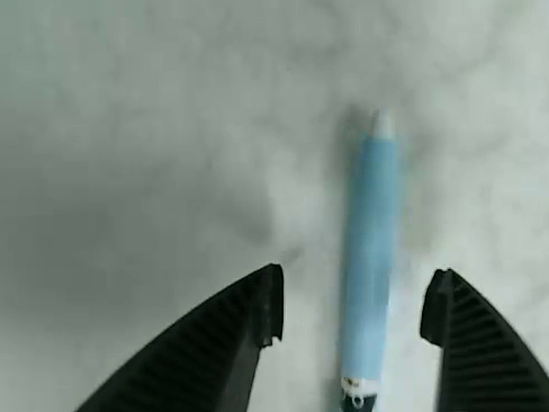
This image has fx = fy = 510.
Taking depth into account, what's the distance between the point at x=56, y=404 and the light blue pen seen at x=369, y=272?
12.5 centimetres.
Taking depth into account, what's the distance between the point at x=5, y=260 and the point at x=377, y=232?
12.1 centimetres.
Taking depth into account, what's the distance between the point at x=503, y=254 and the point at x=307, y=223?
6.3 centimetres.
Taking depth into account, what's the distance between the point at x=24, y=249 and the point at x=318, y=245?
9.5 centimetres.
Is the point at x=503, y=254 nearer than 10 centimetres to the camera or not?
No.
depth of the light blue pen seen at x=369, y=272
15.4 centimetres.
